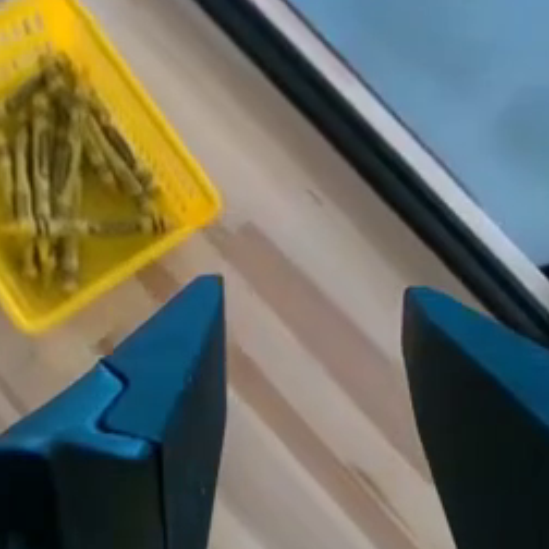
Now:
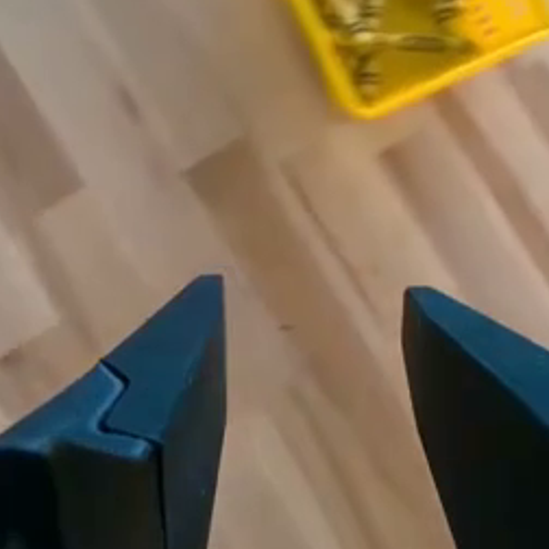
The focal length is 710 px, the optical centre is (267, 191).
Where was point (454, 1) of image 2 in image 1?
[150, 183]
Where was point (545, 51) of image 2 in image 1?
[250, 211]
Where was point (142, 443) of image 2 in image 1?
on the gripper
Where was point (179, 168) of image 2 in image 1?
out of view
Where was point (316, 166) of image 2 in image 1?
[29, 371]
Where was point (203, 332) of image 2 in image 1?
on the gripper
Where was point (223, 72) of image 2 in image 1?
out of view
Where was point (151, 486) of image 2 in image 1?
on the gripper
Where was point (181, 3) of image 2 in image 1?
out of view
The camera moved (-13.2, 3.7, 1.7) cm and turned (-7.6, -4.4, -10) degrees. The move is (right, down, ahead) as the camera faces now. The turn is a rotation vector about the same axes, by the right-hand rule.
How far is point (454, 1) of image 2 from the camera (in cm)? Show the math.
Same point in image 1: (150, 183)
Lens distortion: small
With the camera's turn undone = (150, 183) rotated by (7.6, 4.4, 10) degrees = (216, 73)
Parallax in x = 216 − 454 = -238 px
Pixels from centre = 216 − 267 = -51 px
Depth = (focal length × move right − pixels from centre × move ahead) ÷ parallax = (710 × (-13.2) − (-51) × 1.7) ÷ (-238) = (-9372 − (-86.7)) ÷ (-238) = -9285.3 ÷ (-238) = 39.0 cm
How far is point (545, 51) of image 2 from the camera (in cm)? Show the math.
Same point in image 1: (250, 211)
Lens distortion: small
With the camera's turn undone = (250, 211) rotated by (7.6, 4.4, 10) degrees = (309, 118)
Parallax in x = 309 − 545 = -236 px
Pixels from centre = 309 − 267 = 42 px
Depth = (focal length × move right − pixels from centre × move ahead) ÷ parallax = (710 × (-13.2) − 42 × 1.7) ÷ (-236) = (-9372 − 71.4) ÷ (-236) = -9443.4 ÷ (-236) = 40.0 cm
